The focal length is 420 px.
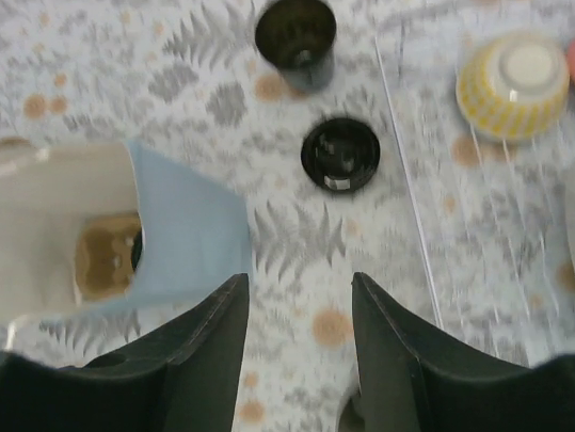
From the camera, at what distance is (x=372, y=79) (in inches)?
20.77

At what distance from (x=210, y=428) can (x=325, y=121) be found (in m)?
0.426

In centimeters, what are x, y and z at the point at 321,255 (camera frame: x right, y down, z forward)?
(4.2, 4.8, 51.1)

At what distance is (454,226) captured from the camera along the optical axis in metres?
0.480

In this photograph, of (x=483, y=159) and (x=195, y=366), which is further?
(x=483, y=159)

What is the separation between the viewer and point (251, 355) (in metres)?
0.512

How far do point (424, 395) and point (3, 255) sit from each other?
46.5cm

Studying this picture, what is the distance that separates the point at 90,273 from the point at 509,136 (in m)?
0.485

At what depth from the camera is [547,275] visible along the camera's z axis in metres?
0.451

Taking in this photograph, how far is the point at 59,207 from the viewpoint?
17.45 inches

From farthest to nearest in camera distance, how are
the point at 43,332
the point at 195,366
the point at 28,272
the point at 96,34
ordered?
the point at 96,34, the point at 43,332, the point at 28,272, the point at 195,366

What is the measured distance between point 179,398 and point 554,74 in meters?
0.472

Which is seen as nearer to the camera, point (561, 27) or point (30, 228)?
point (30, 228)

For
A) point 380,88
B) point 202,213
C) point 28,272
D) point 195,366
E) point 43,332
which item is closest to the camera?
point 195,366

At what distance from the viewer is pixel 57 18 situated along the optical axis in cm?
65.0

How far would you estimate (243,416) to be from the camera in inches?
19.83

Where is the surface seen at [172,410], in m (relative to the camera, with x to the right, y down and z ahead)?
(-0.018, 0.030, 0.064)

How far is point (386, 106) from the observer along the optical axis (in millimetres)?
519

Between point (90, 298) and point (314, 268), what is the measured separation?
0.256 m

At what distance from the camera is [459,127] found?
49.5 cm

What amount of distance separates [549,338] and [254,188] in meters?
0.385

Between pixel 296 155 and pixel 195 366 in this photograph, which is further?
pixel 296 155

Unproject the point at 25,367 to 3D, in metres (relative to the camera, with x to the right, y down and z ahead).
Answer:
(-0.023, 0.013, 0.037)
